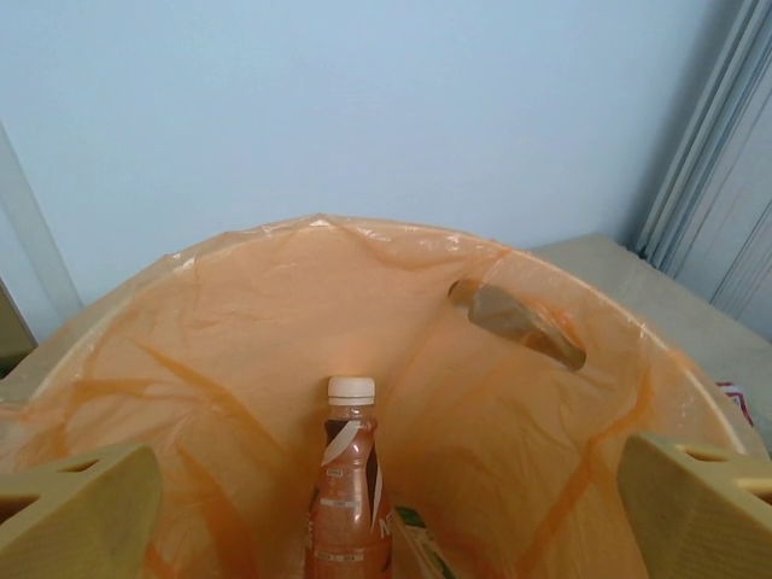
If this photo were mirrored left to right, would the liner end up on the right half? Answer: Yes.
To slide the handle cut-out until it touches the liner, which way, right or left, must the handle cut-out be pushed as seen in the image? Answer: Left.
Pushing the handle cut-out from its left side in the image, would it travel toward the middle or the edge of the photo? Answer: The edge.
